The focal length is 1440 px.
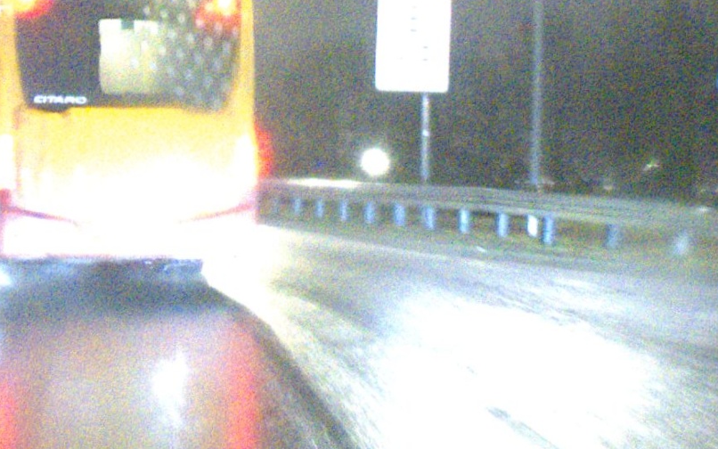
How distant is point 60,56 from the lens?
13025 mm

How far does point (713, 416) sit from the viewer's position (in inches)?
325

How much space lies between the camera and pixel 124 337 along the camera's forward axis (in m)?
13.3

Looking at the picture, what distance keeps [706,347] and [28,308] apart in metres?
6.14

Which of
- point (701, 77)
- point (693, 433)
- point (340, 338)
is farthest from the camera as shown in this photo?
point (701, 77)

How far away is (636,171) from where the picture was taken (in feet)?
232

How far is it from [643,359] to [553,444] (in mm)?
2938

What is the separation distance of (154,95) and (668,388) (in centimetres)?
606

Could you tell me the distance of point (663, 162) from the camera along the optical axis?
70.4 m

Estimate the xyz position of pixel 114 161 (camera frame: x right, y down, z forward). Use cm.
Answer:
(-225, -55, 1320)

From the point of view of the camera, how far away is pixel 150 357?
13.3m

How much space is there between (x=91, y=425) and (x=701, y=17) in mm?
14881

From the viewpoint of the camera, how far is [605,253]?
56.8 feet

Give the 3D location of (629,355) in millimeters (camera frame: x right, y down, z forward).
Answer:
(1933, 894, 10410)

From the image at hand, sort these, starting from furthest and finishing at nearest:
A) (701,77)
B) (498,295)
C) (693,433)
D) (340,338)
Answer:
(701,77), (498,295), (340,338), (693,433)

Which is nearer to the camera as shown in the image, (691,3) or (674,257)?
(674,257)

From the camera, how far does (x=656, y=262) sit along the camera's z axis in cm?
1647

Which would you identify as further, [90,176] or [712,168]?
[712,168]

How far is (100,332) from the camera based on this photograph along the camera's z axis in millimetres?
13254

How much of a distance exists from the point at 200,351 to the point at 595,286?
4.17 meters

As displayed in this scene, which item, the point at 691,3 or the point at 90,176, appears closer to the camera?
the point at 90,176

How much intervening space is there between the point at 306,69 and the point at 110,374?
1308 centimetres

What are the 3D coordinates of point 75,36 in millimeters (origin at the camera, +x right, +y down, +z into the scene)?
(-2604, -1639, 13086)
